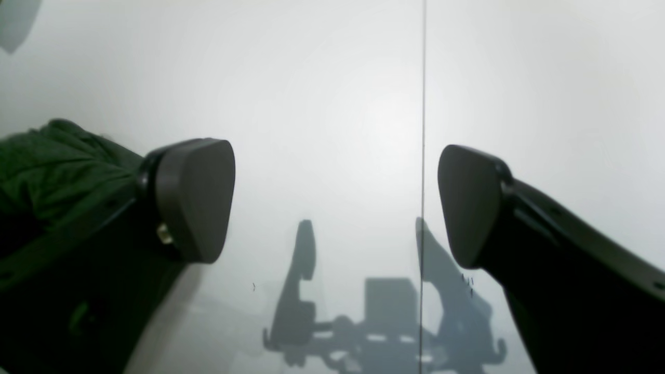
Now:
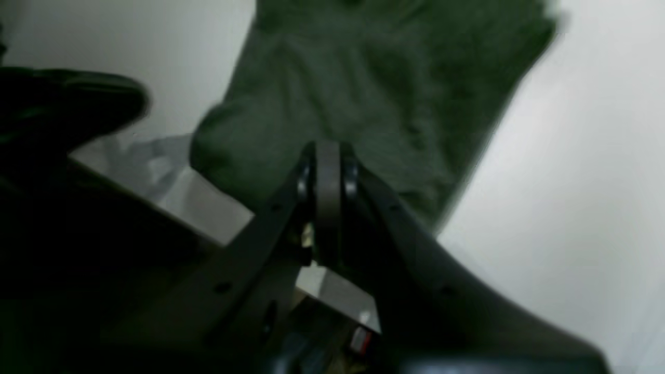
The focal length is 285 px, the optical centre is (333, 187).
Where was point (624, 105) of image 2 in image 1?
[339, 194]
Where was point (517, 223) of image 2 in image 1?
[309, 288]
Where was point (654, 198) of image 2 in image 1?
[376, 246]
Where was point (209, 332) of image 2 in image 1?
on the gripper
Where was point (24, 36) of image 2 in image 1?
out of view
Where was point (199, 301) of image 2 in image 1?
on the gripper
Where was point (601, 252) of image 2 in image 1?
[361, 291]
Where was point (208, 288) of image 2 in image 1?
on the gripper
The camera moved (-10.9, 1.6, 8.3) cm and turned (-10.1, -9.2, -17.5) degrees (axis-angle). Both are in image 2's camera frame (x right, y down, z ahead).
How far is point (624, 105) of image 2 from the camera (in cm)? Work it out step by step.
In image 1: (339, 194)
Lens distortion: small
Corrected for the turn = (339, 194) rotated by (10.1, 9.2, 17.5) degrees = (390, 152)
Disparity in x = 390 − 624 = -234 px
Pixels from centre = 390 − 333 = 57 px
Depth = (focal length × move right − pixels from centre × move ahead) ÷ disparity = (285 × (-10.9) − 57 × 8.3) ÷ (-234) = (-3106.5 − 473.1) ÷ (-234) = -3579.6 ÷ (-234) = 15.3 cm
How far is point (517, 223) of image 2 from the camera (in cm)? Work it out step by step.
In image 1: (309, 288)
Lens distortion: small
Corrected for the turn = (309, 288) rotated by (10.1, 9.2, 17.5) degrees = (334, 230)
Disparity in x = 334 − 517 = -183 px
Pixels from centre = 334 − 333 = 1 px
Depth = (focal length × move right − pixels from centre × move ahead) ÷ disparity = (285 × (-10.9) − 1 × 8.3) ÷ (-183) = (-3106.5 − 8.3) ÷ (-183) = -3114.8 ÷ (-183) = 17.0 cm
